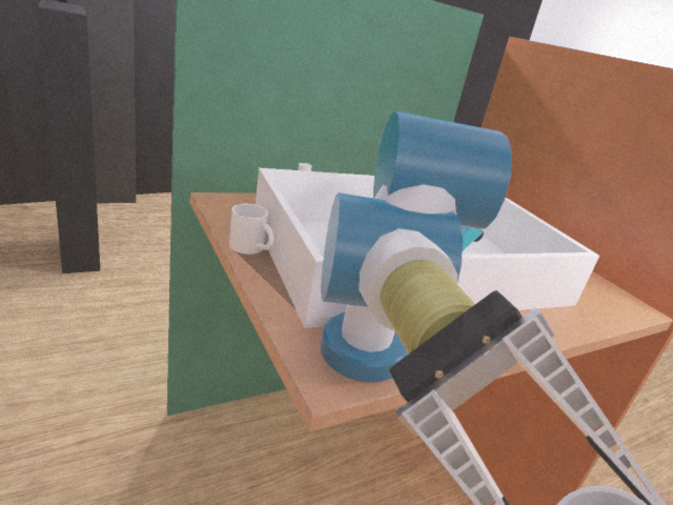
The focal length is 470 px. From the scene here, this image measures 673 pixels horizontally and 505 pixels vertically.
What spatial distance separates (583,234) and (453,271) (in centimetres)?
95.9

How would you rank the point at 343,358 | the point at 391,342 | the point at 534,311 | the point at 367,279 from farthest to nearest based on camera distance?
the point at 391,342, the point at 343,358, the point at 367,279, the point at 534,311

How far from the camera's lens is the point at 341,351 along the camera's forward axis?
0.64m

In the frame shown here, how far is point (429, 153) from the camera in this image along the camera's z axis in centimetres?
40.6

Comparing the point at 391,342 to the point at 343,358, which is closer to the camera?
the point at 343,358

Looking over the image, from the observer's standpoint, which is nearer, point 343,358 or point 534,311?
point 534,311

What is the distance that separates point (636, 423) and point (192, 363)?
1899 mm

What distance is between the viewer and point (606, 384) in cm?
112.9

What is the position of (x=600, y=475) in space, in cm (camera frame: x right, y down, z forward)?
(100.1, 84.2, 171.9)

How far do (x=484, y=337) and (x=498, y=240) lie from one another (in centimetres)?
95.2

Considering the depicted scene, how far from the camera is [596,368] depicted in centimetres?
114.9

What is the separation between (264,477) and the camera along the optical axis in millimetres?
1499

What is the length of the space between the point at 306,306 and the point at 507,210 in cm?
64.4

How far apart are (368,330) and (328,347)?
63mm

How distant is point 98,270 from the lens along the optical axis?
234.6 cm

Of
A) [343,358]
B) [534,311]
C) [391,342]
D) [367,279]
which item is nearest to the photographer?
[534,311]

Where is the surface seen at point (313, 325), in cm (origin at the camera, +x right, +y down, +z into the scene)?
(-3.5, 11.5, 74.0)

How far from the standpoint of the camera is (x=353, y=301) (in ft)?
1.33

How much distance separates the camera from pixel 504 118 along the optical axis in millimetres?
1361

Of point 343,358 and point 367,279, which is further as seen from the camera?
point 343,358

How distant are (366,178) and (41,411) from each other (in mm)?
1339

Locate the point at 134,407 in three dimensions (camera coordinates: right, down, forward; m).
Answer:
(-0.697, 0.536, 1.660)

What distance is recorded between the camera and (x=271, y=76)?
48.98 inches
